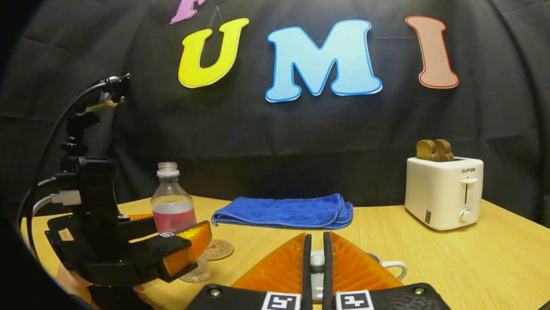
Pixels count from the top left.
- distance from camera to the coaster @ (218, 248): 14.7 in
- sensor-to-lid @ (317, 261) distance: 4.1 in
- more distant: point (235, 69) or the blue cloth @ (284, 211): point (235, 69)
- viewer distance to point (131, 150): 32.1 in
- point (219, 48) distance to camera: 27.6 in
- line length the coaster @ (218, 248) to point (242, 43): 28.2 in
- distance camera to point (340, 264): 3.9 in
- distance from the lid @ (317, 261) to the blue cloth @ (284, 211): 17.7 in
